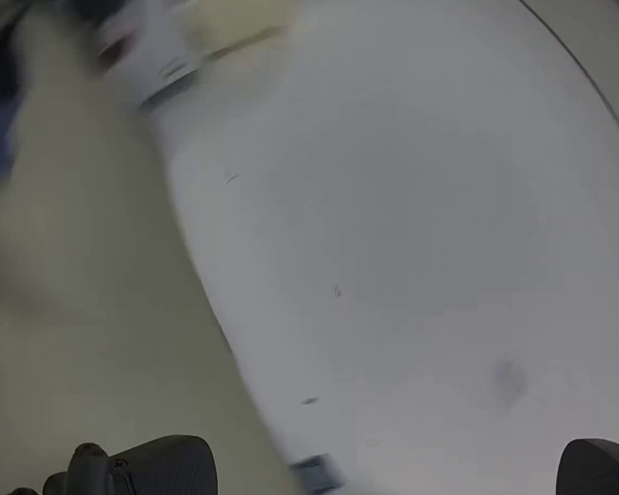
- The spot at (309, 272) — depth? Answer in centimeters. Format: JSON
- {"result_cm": 94}
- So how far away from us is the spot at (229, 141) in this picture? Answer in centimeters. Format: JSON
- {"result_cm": 110}
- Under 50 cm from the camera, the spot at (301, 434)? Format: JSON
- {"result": false}
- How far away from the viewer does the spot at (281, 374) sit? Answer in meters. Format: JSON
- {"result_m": 0.87}
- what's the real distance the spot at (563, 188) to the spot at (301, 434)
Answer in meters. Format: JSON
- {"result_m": 1.33}
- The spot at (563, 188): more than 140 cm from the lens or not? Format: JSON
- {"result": false}
